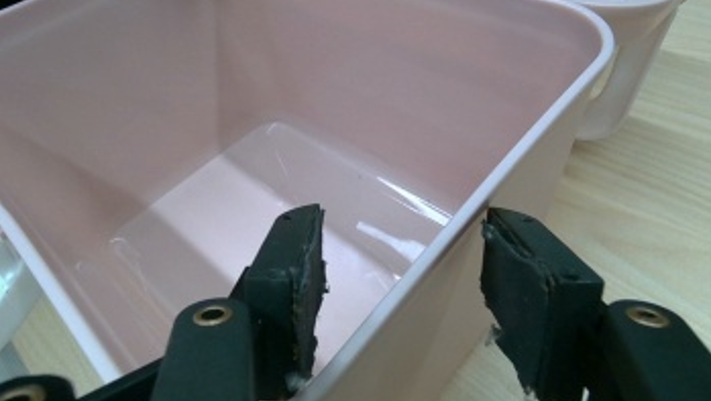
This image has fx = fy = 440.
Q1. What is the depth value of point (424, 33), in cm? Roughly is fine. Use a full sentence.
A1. The camera is separated from point (424, 33) by 20 cm.

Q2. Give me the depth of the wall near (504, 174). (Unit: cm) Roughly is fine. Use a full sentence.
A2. The camera's distance to the wall near (504, 174) comes out to 9 cm.

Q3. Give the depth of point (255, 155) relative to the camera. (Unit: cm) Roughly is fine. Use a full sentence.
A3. Seen from the camera, point (255, 155) lies at a depth of 30 cm.

